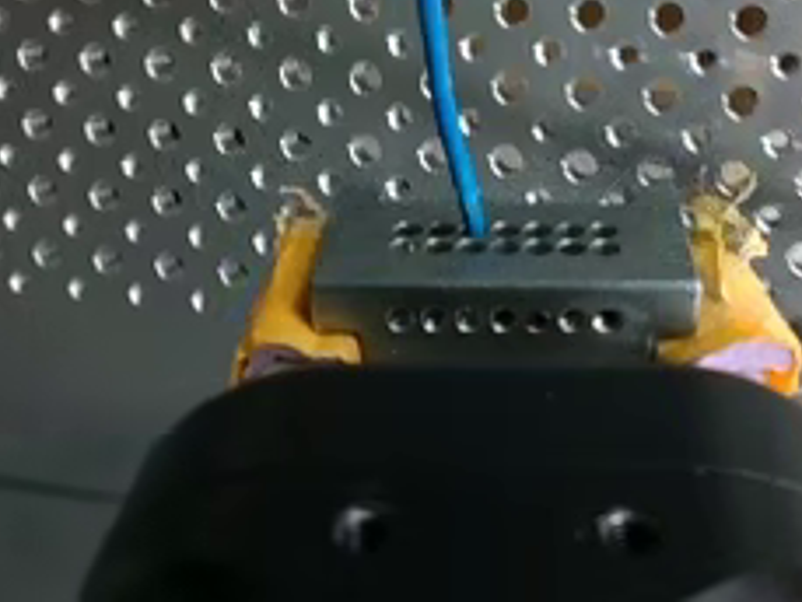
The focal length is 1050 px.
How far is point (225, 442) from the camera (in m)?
0.082
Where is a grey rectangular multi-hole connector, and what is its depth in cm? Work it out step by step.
Pixel: (572, 288)
Edge pixels: (313, 280), (698, 280)
Size in pixels = 698 - 313 = 385 px
True size ≈ 4.3 cm
Distance from the camera = focal length * true size / size in pixels = 1050 * 4.3 / 385 = 11.7 cm
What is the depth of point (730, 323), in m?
0.119
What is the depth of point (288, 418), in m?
0.084
